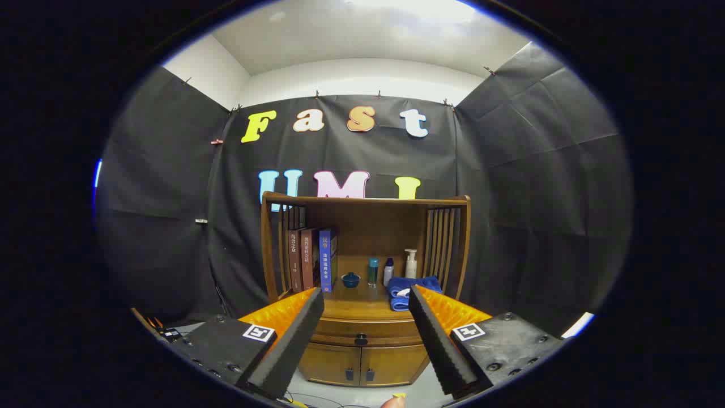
depth check: point <344, 209> beyond point <344, 191>?
Answer:
no
what is the distance from camera to point <358, 194> minus the distance to point <414, 200>
Answer in millimeters.
Answer:
Around 680 mm, I think.
Let me check the distance from point <383, 245> to point <271, 271>. Answer in millimeters.
Answer:
About 468 mm, straight-line.
Say the depth of point <271, 271>. Answer in millimeters.
Answer:
Its depth is about 441 mm.
Find the distance between point <383, 245> and the camera. Answer in millimeters.
Answer:
It's about 768 mm away.
For this image, determine the depth of point <460, 324>. Answer in millimeters.
Answer:
Maybe 75 mm.
Could you work out the distance between point <414, 200> and point <344, 209>? Answer in millimeters.
Answer:
Around 404 mm, point to point.
